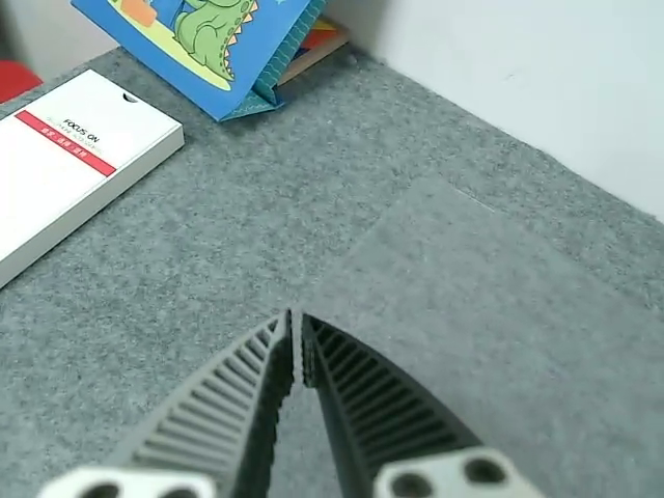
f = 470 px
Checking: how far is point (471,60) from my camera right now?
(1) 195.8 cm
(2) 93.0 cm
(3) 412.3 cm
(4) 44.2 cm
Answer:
(4) 44.2 cm
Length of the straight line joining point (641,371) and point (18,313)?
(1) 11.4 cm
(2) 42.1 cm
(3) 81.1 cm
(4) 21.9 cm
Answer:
(2) 42.1 cm
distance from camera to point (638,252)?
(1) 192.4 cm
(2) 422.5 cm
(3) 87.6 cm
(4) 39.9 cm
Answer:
(4) 39.9 cm
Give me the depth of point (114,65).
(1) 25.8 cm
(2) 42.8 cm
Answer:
(2) 42.8 cm
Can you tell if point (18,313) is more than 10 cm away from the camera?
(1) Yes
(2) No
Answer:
(1) Yes
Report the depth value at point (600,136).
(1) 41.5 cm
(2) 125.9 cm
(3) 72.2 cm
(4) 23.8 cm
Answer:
(1) 41.5 cm
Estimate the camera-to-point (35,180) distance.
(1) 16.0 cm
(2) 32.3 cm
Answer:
(2) 32.3 cm
